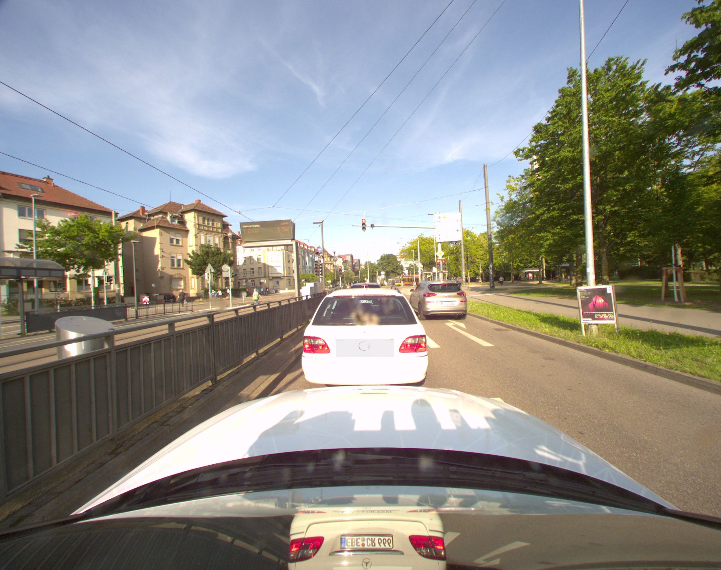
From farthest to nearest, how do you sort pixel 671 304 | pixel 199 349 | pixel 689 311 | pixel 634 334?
pixel 671 304, pixel 689 311, pixel 634 334, pixel 199 349

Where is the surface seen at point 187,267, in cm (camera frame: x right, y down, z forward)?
(-2636, -233, 3995)

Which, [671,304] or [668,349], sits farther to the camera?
[671,304]

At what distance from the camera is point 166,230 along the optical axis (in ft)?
148

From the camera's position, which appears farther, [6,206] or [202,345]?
[6,206]

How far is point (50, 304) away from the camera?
29239 millimetres

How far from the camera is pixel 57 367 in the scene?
6074 millimetres

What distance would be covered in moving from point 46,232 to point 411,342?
42.3m

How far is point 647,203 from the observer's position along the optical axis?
12.6 m

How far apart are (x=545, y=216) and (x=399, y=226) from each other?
344 inches

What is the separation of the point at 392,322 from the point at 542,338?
5770 millimetres

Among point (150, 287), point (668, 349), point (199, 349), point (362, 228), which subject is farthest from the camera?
point (150, 287)

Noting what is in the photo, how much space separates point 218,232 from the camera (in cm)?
5129

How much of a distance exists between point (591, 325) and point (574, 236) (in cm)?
1004

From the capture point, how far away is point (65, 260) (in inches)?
1073

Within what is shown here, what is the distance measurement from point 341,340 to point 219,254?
45.9 m

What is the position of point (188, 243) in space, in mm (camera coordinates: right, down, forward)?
(-31235, -6911, 47633)

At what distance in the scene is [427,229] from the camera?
1921 cm

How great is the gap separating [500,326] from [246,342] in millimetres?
8194

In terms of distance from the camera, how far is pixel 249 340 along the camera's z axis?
4.86m

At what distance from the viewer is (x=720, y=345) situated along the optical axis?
475cm

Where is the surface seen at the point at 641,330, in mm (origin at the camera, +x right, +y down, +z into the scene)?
(6429, 1088, 6296)

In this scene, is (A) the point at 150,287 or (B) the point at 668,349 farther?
(A) the point at 150,287
